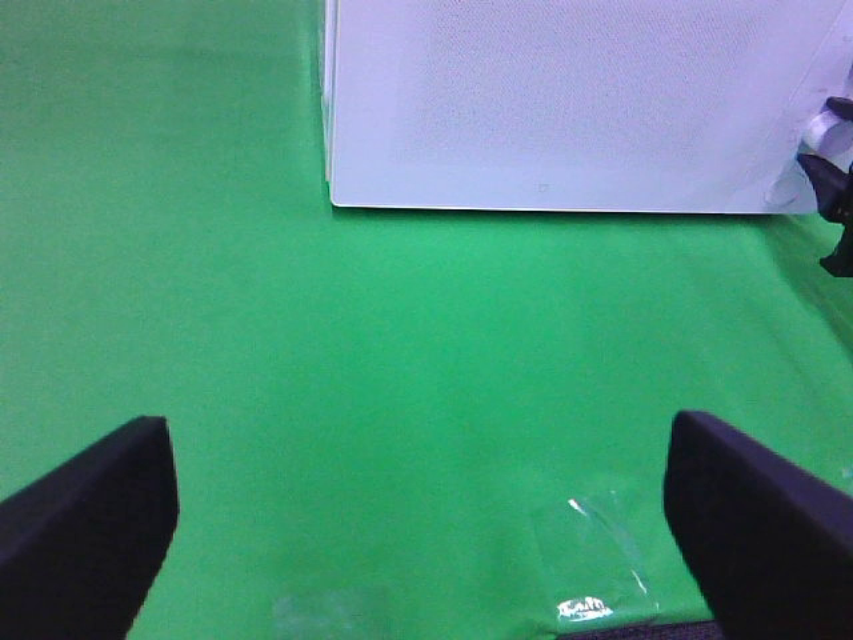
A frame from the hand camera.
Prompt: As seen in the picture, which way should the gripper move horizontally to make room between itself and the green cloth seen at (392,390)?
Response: right

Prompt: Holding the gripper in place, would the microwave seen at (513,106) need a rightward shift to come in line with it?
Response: no

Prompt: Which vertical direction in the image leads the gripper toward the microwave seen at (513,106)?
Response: up

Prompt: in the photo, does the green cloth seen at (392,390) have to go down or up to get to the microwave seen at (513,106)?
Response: up

